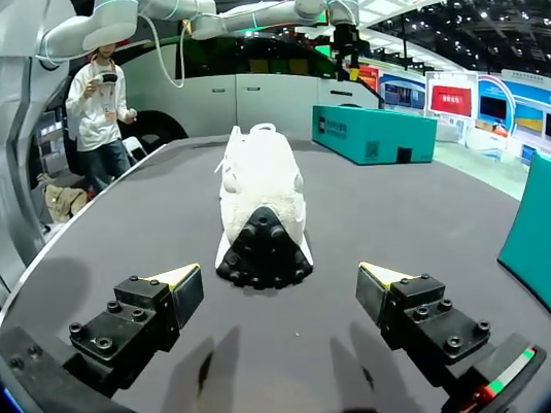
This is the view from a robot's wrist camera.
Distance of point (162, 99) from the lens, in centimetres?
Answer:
217
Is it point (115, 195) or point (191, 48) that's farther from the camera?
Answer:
point (191, 48)
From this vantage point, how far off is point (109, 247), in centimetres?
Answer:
22
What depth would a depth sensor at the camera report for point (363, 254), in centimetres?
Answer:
22
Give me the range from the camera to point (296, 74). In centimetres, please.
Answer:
241
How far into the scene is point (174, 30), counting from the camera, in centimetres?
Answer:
235
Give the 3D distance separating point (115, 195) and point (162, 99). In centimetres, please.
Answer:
243
